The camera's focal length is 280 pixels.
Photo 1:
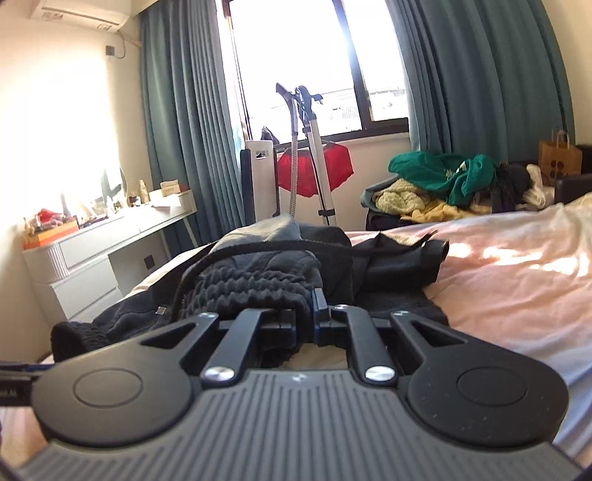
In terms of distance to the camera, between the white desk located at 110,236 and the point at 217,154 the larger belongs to the point at 217,154.
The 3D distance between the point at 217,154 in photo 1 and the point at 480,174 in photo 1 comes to 1.59 m.
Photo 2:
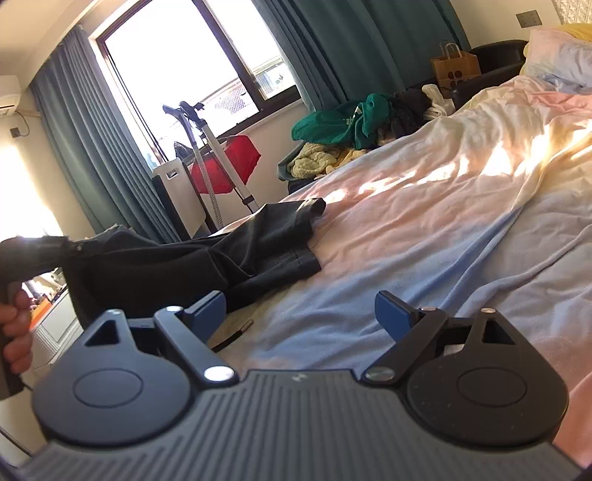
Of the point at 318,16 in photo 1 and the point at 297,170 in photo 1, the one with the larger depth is the point at 318,16 in photo 1.
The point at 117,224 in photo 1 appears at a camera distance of 1.19 m.
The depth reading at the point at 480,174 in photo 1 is 1.04 m.
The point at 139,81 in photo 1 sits 1.73 m from the camera.
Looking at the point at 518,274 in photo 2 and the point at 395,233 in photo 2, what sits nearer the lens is the point at 518,274 in photo 2.
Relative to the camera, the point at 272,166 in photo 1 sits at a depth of 1.29 m.
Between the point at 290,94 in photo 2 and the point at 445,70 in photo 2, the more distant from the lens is the point at 290,94 in photo 2.
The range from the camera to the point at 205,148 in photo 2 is 1.27 m.
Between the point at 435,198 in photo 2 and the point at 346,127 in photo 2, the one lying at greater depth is the point at 346,127 in photo 2.
